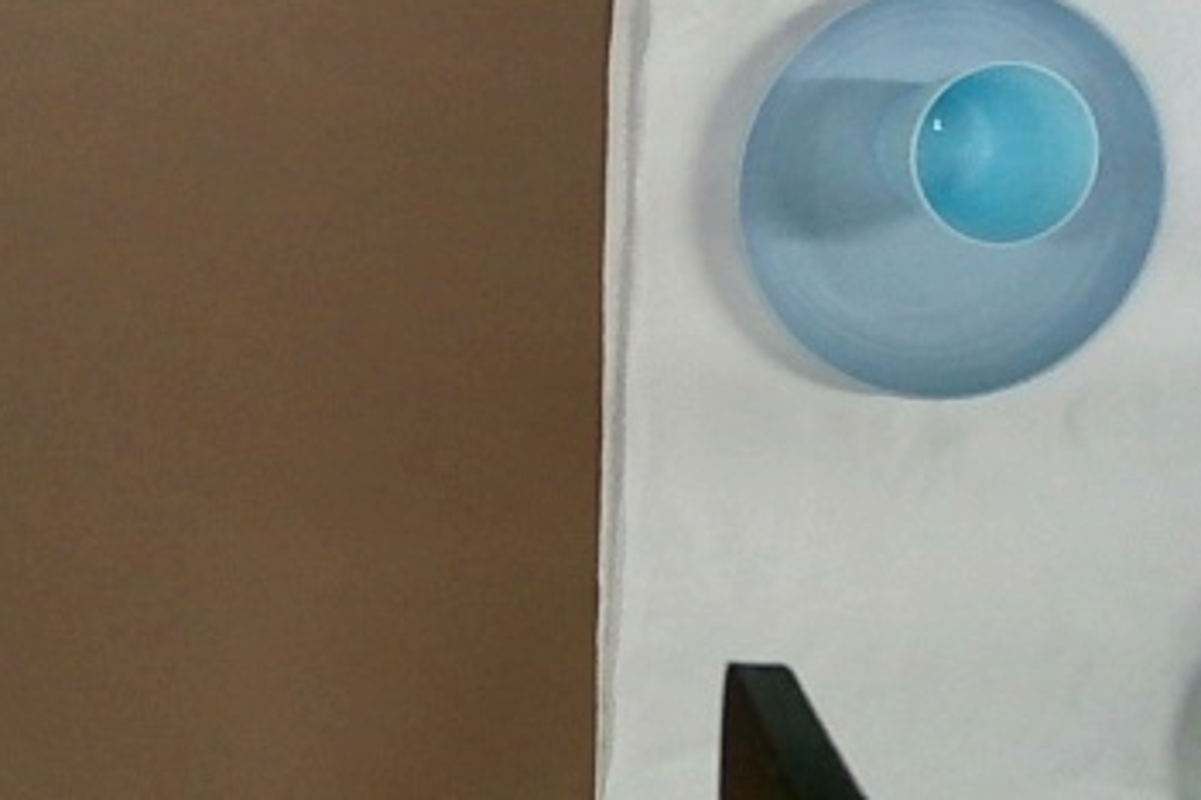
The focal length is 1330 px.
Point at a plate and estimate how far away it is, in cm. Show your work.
Position in the image: (908, 309)
Endpoints: (740, 186), (1161, 186)
Size in pixels = 1161 - 740 = 421 px
Physical size ≈ 19.8 cm
Distance from the camera = focal length · physical size / size in pixels = 1330 · 19.8 / 421 = 62.6 cm
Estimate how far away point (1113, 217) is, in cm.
62.2
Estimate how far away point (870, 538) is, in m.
0.650
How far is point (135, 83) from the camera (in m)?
0.631
